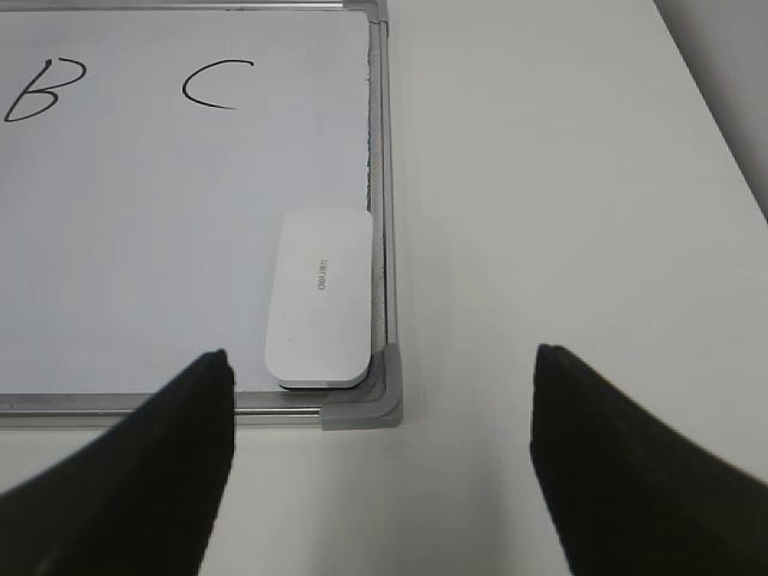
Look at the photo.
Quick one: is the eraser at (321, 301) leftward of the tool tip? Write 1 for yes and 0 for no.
1
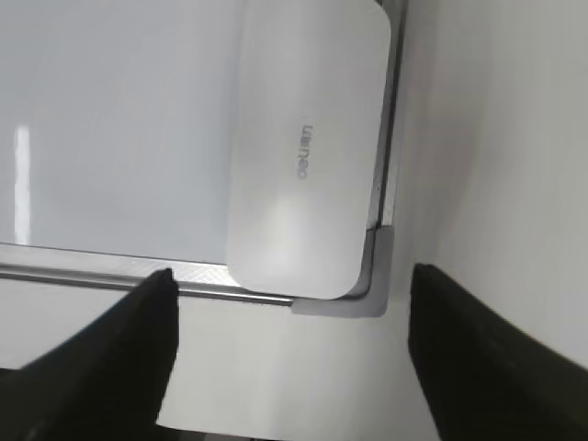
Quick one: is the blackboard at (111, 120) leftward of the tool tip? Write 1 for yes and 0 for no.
1
